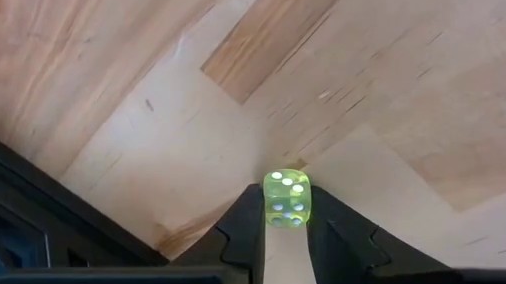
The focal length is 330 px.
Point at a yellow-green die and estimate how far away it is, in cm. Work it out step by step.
Pixel: (286, 200)
Opposite edges: (287, 169), (287, 227)
Apparent size = 227 − 169 = 58 px
Actual size ≈ 1.9 cm
Distance = focal length × actual size ÷ apparent size = 330 × 1.9 ÷ 58 = 10.8 cm
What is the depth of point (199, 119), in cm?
10.2
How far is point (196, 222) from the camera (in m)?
0.127
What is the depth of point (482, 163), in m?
0.090
